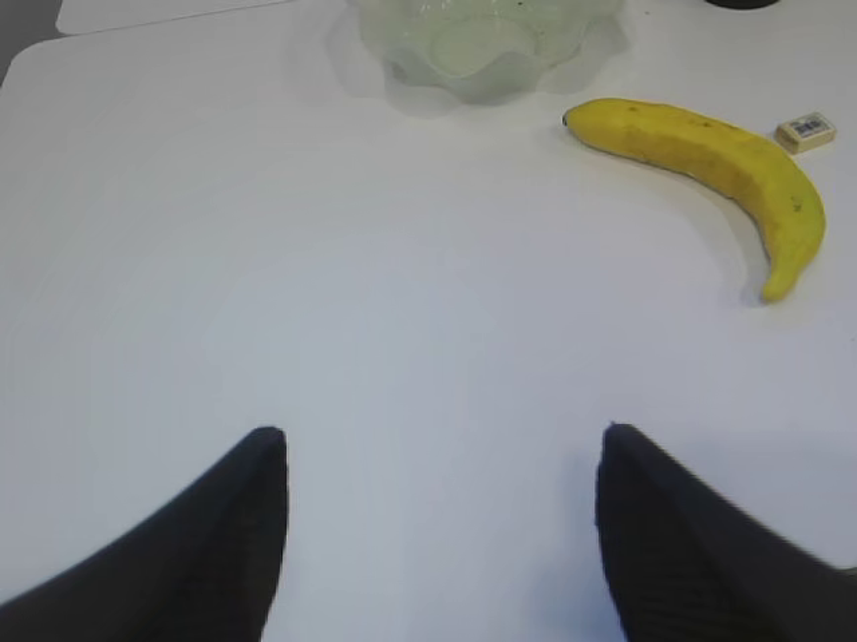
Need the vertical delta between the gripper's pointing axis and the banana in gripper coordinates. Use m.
0.003 m up
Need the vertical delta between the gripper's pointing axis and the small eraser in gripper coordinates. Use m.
0.018 m up
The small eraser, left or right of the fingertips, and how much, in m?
0.254 m to the right
